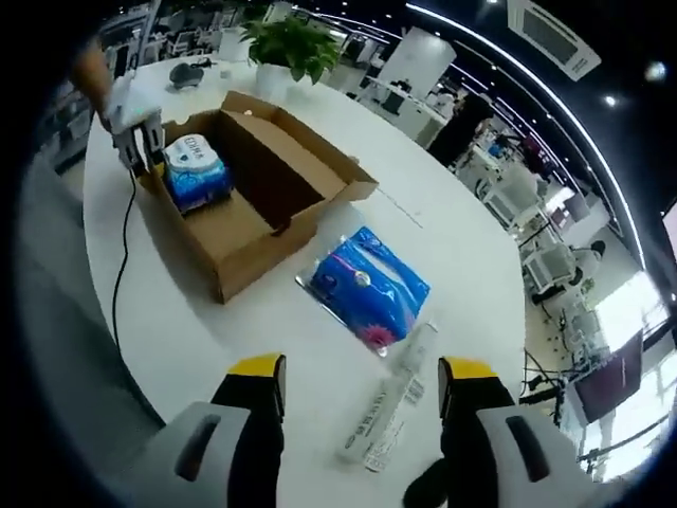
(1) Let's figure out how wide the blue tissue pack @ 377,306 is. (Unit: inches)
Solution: 5.1
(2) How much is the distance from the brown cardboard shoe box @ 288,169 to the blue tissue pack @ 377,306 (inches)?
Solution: 7.9
